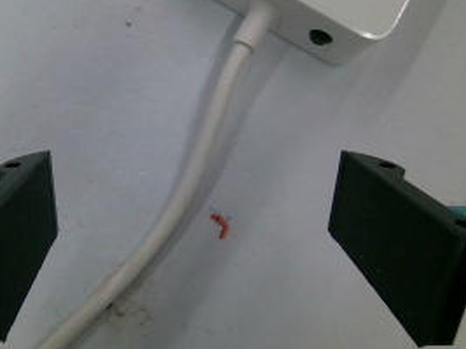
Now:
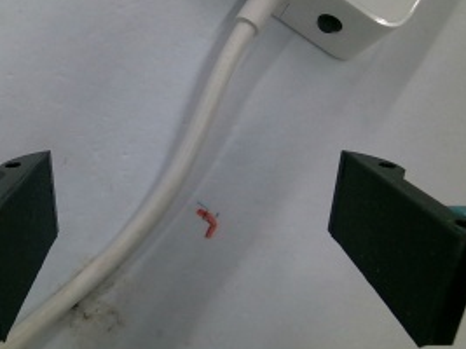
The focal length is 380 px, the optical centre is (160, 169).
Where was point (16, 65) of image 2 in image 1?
[40, 99]
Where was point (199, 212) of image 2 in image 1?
[212, 216]
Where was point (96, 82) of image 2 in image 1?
[112, 108]
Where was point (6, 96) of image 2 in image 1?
[34, 128]
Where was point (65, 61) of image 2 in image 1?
[82, 92]
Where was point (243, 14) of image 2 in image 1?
[239, 37]
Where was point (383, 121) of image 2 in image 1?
[379, 119]
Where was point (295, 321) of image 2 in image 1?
[306, 308]
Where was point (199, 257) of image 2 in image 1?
[215, 256]
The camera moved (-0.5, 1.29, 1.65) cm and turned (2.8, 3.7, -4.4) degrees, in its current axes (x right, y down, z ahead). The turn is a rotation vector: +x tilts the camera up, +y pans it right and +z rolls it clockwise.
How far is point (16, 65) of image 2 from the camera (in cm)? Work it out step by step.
In image 1: (40, 99)
Lens distortion: small
Without the rotation = (40, 99) rotated by (-2.8, -3.7, 4.4) degrees = (19, 107)
Shift in y = 107 - 65 = 42 px
Pixels from centre = 107 - 169 = -62 px
Depth = (focal length × move down - pixels from centre × move ahead) / shift = (380 × 1.29 - (-62) × 1.65) / 42 = (490.2 - (-102.3)) / 42 = 592.5 / 42 = 14.1 cm
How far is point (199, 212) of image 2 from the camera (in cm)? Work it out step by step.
In image 1: (212, 216)
Lens distortion: small
Without the rotation = (212, 216) rotated by (-2.8, -3.7, 4.4) degrees = (183, 238)
Shift in y = 238 - 212 = 26 px
Pixels from centre = 238 - 169 = 69 px
Depth = (focal length × move down - pixels from centre × move ahead) / shift = (380 × 1.29 - 69 × 1.65) / 26 = (490.2 - 113.85) / 26 = 376.35 / 26 = 14.5 cm
